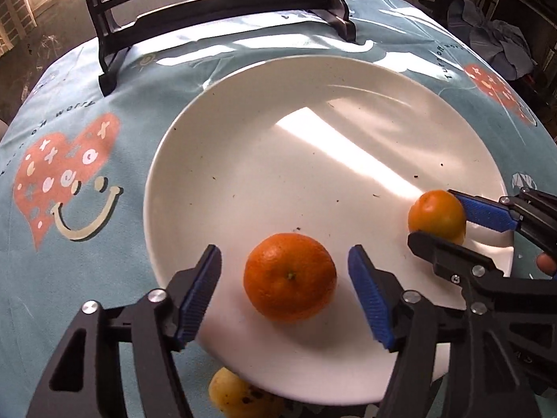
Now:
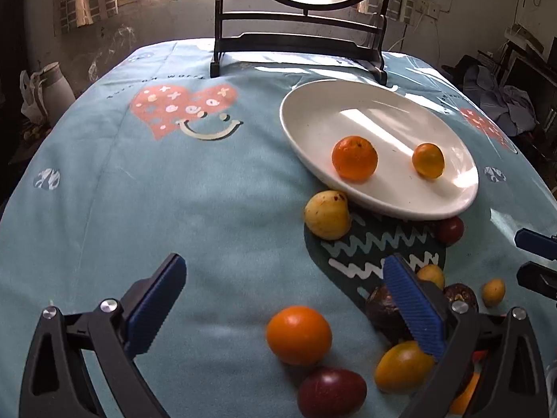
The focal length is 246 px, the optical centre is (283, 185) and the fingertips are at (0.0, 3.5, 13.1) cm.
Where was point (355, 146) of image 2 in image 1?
[284, 278]
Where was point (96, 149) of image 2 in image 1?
out of view
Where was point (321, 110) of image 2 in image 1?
[241, 131]
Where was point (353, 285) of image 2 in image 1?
out of view
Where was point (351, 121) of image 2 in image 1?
[295, 142]
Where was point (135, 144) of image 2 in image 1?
[22, 259]
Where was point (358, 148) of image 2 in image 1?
[290, 283]
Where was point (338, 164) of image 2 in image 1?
[257, 304]
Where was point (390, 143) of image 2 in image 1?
[367, 178]
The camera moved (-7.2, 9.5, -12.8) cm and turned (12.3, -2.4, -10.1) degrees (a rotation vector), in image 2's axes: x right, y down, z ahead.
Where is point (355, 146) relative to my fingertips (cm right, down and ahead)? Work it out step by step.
Same point in image 1: (284, 278)
Lens distortion: small
Corrected for the turn = (284, 278) rotated by (-12.3, 2.4, 10.1) degrees = (272, 344)
Disparity in y = 344 - 146 = 198 px
Pixels from centre = 344 - 185 = 159 px
Depth = (focal length * move down - pixels from centre * move ahead) / disparity = (246 * 9.5 - 159 * (-12.8)) / 198 = (2337 - (-2035.2)) / 198 = 4372.2 / 198 = 22.1 cm
Right of the camera: about 6.7 cm
Down from the camera: about -3.7 cm
From the fingertips = (right, down, depth) - fingertips = (6.7, -3.7, 22.1) - (0.0, 3.5, 13.1) = (6.7, -7.2, 9.0) cm
Would the fingertips close on that exact spot? no
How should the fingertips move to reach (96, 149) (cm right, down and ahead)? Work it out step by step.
Same point in image 1: out of view, so can't triangulate
Depth: about 22.2 cm
Right of the camera: about -21.9 cm
Down from the camera: about -4.2 cm
From the fingertips = (right, down, depth) - fingertips = (-21.9, -4.2, 22.2) - (0.0, 3.5, 13.1) = (-21.9, -7.7, 9.1) cm
Would the fingertips close on that exact spot? no
